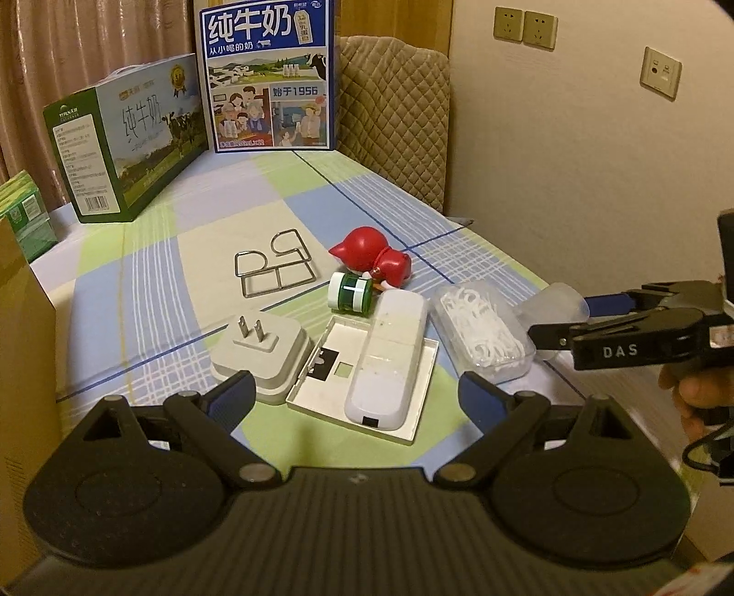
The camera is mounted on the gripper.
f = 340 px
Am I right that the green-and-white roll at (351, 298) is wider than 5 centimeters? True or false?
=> false
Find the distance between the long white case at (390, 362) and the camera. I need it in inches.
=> 9.1 inches, roughly.
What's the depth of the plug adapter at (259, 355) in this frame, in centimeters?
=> Its depth is about 22.5 centimeters.
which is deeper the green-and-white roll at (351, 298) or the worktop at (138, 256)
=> That's the worktop.
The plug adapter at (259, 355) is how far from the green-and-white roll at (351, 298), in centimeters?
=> ~8.9 centimeters
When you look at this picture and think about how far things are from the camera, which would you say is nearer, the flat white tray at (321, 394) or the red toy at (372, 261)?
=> It looks like the flat white tray is nearer.
